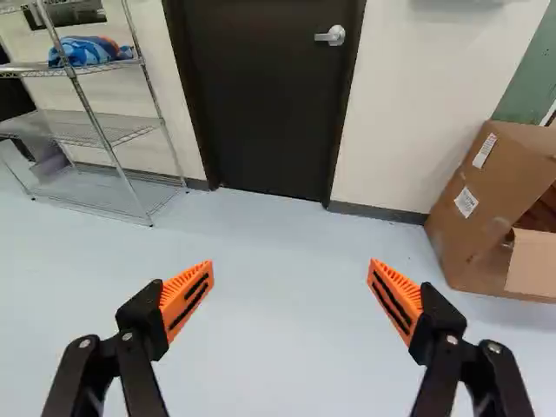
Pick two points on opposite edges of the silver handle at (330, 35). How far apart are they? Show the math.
Physical span: about 13.9 cm
Edges: (314, 35), (345, 35)
Apparent span = 345 - 314 = 31 px
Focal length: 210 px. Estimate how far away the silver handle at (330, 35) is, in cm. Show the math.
Depth = focal length * physical span / apparent span = 210 * 13.9 / 31 = 94.2 cm
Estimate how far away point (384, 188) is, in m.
1.289
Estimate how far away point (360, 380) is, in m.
0.739
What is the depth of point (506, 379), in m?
0.083
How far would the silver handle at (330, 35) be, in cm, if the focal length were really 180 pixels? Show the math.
Depth = focal length * physical span / apparent span = 180 * 13.9 / 31 = 80.7 cm
